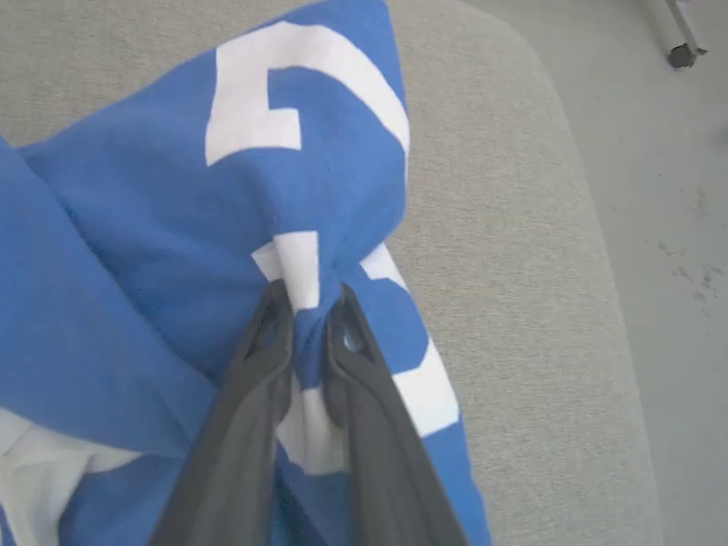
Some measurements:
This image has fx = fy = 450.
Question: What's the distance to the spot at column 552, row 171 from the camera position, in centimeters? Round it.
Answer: 34 centimeters

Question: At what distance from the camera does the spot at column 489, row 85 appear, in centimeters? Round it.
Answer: 34 centimeters

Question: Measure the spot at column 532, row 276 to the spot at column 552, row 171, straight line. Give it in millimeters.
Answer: 91 millimeters

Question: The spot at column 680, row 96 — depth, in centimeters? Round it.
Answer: 107 centimeters

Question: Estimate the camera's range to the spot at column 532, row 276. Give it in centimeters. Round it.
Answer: 29 centimeters

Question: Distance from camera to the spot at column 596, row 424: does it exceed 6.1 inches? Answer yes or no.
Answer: yes

